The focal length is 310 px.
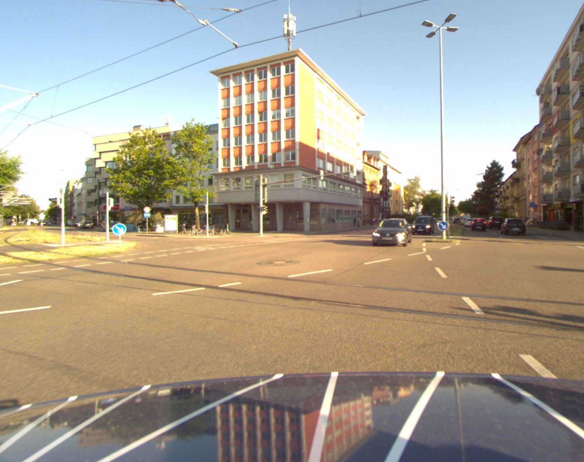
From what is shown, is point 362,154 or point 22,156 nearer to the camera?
point 362,154

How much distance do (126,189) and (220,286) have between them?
42.4 meters

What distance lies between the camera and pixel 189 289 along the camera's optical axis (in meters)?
7.89

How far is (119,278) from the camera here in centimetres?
986

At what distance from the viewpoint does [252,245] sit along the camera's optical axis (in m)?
19.2

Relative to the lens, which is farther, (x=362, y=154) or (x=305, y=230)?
(x=362, y=154)

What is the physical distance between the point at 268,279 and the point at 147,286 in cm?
296

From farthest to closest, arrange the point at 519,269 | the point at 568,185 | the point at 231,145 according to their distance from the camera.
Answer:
the point at 231,145 > the point at 568,185 > the point at 519,269

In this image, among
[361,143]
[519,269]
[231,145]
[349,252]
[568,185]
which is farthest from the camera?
[361,143]

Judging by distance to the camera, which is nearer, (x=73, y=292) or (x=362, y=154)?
(x=73, y=292)

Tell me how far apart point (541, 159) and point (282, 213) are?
39.5 m

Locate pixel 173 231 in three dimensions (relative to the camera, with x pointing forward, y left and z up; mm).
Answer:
(39913, 13772, 13)

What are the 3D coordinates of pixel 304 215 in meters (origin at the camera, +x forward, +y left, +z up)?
(47.21, -2.19, 2.40)

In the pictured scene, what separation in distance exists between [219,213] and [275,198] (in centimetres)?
1796

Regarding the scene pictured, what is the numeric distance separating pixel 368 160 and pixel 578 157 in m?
45.7

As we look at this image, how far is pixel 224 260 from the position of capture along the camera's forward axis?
1274 centimetres

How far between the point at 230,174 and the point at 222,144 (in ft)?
15.8

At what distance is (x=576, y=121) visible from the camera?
89.9 feet

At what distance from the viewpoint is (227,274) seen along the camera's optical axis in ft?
31.9

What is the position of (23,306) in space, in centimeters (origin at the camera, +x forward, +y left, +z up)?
(685, 502, -141)

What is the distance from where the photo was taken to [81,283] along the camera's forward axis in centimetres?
910

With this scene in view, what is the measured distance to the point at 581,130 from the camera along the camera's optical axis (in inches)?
926

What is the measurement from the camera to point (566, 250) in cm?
1340
